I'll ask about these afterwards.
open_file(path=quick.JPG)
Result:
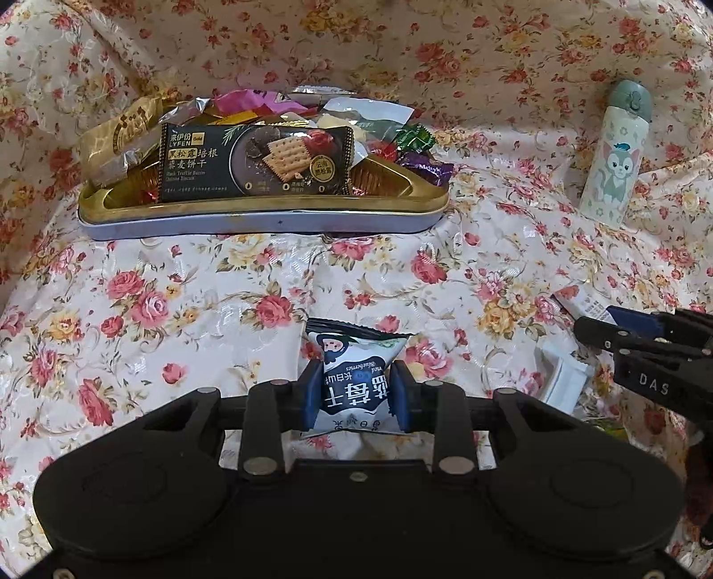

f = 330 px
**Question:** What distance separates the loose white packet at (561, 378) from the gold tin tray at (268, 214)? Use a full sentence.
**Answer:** The segment joining the loose white packet at (561, 378) and the gold tin tray at (268, 214) has a length of 0.208 m.

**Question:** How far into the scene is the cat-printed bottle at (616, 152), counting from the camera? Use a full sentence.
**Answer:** The distance between the lens and the cat-printed bottle at (616, 152) is 0.282 m.

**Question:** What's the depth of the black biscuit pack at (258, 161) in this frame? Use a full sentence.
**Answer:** The black biscuit pack at (258, 161) lies at roughly 0.203 m from the camera.

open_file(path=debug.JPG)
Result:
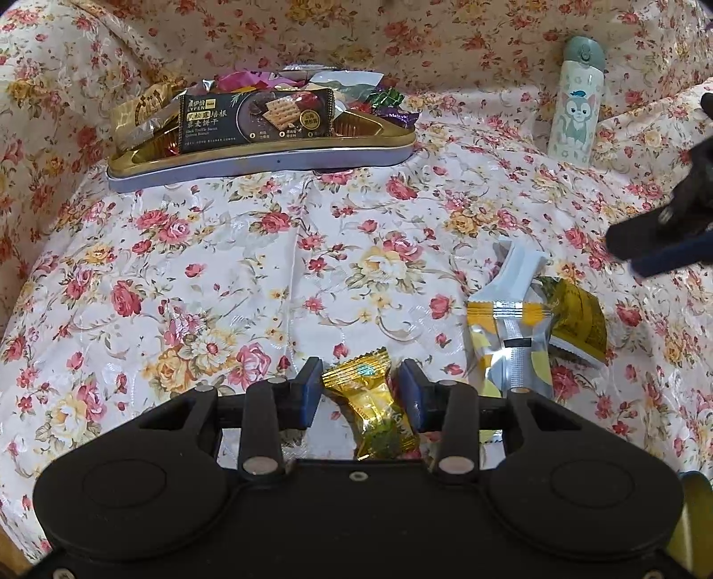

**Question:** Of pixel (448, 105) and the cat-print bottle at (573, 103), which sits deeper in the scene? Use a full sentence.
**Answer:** Between pixel (448, 105) and the cat-print bottle at (573, 103), the greater distance from the camera belongs to pixel (448, 105).

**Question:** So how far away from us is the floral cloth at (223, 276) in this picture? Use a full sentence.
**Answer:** In camera coordinates, the floral cloth at (223, 276) has a depth of 0.199 m.

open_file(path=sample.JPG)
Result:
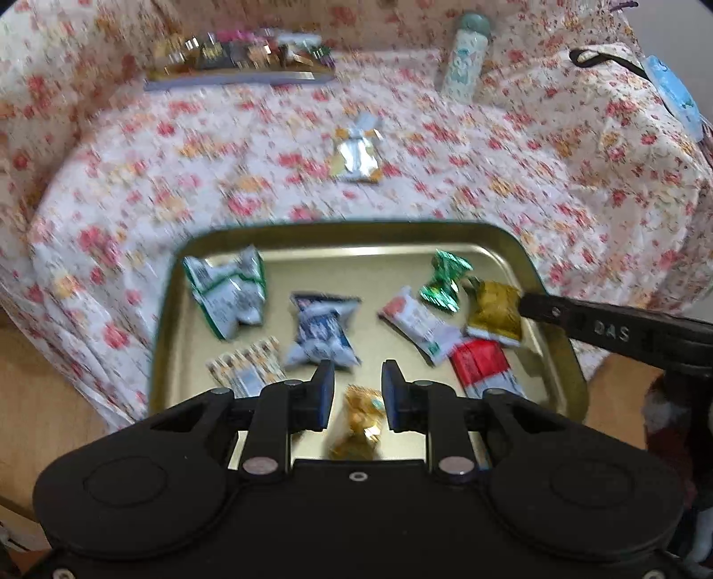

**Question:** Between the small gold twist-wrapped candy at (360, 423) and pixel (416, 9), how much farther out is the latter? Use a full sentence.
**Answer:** The range offset of pixel (416, 9) beyond the small gold twist-wrapped candy at (360, 423) is 0.252 m.

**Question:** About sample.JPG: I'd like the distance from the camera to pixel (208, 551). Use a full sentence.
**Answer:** Along the camera's viewing axis, pixel (208, 551) is 0.037 m out.

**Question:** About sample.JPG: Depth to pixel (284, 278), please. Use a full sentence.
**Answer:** Pixel (284, 278) is at a depth of 0.269 m.

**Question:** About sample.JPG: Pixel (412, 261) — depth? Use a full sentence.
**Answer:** Measured from the camera, pixel (412, 261) is 0.301 m away.

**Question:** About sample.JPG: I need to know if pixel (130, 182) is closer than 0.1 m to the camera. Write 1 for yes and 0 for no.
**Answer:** 0

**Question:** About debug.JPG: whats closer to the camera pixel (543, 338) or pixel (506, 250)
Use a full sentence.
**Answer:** When pixel (543, 338) and pixel (506, 250) are compared by distance to the camera, the closer is pixel (543, 338).

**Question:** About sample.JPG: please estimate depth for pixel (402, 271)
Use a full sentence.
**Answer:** From the lens, pixel (402, 271) is about 0.293 m away.

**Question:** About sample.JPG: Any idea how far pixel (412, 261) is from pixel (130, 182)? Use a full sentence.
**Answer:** The straight-line distance between pixel (412, 261) and pixel (130, 182) is 0.296 m.

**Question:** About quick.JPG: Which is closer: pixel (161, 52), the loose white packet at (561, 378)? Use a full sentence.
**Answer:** Comparing how far pixel (161, 52) and the loose white packet at (561, 378) are from the camera, the nearer is the loose white packet at (561, 378).

